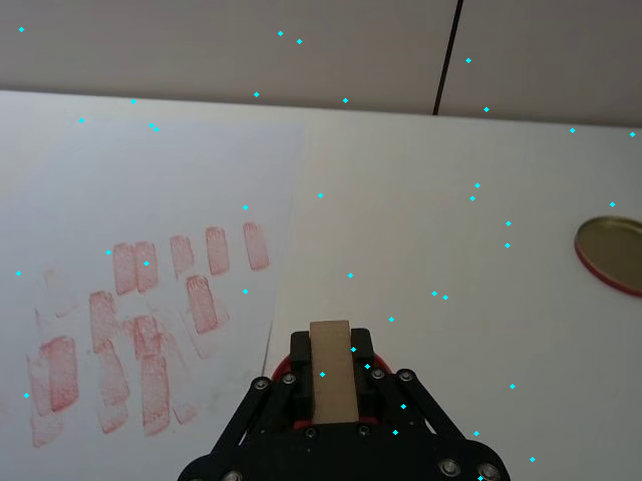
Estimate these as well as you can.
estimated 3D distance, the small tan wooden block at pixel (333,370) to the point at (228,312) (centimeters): 10
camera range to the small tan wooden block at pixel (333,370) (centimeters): 16
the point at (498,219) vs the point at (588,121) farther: point at (588,121)
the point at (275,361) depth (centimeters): 21
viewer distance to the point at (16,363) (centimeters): 21
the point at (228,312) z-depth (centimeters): 23
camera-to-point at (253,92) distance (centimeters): 38
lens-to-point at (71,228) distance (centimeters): 27
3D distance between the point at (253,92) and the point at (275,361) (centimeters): 27
